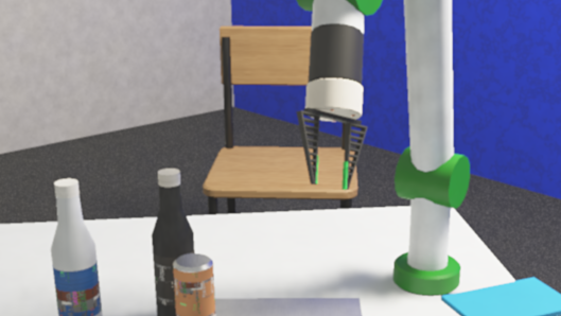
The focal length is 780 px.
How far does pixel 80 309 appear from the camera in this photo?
3.506 feet

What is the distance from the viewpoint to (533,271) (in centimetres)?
269.9

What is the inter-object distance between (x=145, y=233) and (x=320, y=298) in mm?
416

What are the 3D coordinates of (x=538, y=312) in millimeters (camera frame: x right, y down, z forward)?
(332, 198, 988)

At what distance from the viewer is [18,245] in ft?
4.67

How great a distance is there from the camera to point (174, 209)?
108.3 centimetres

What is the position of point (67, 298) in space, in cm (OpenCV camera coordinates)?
(-29.0, 19.1, 106.3)

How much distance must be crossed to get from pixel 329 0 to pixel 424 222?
16.20 inches

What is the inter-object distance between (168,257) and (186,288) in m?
0.08

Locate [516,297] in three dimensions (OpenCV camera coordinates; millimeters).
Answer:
(316, 186, 1028)

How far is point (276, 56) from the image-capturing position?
2467 millimetres

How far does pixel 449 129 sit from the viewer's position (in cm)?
115.0

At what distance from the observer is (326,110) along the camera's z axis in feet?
3.11

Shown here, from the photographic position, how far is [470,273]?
1.29m

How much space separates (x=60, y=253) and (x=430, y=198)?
0.54m

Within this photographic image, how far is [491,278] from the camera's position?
4.178 ft
